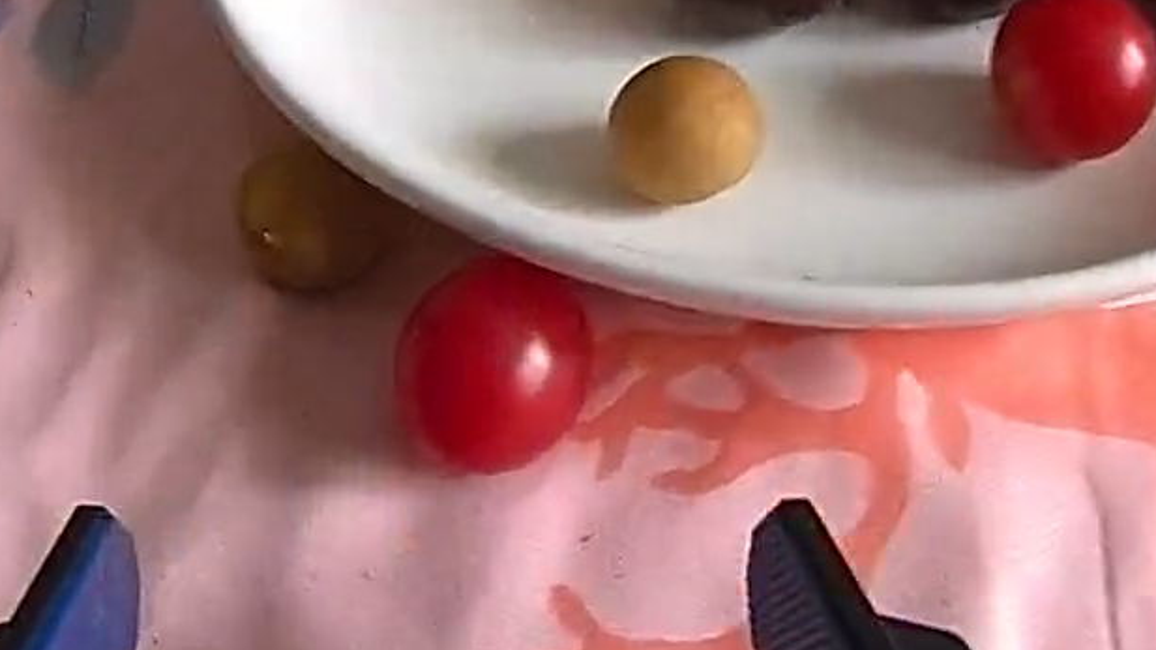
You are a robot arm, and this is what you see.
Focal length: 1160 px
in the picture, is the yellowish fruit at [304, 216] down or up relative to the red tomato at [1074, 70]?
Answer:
down
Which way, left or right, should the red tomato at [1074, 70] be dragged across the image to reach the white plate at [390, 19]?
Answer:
left
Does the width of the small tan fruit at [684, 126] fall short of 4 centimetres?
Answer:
yes
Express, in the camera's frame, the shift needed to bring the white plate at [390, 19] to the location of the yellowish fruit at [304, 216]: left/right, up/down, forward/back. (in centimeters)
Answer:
1.1 centimetres to the left, 4.0 centimetres down, 4.4 centimetres back
